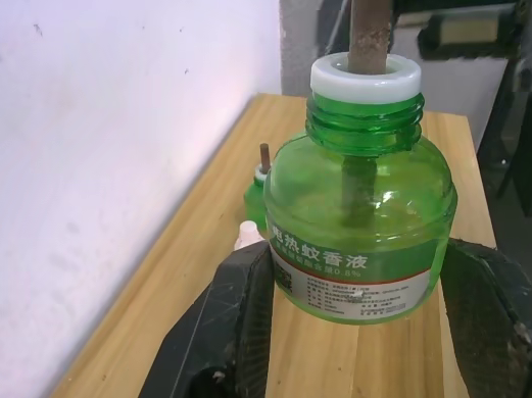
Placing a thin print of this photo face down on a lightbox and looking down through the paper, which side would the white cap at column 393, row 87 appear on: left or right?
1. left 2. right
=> 1. left
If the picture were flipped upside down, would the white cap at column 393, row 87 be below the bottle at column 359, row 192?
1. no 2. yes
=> 2. yes
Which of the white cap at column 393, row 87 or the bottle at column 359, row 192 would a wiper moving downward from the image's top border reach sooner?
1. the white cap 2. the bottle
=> 1. the white cap
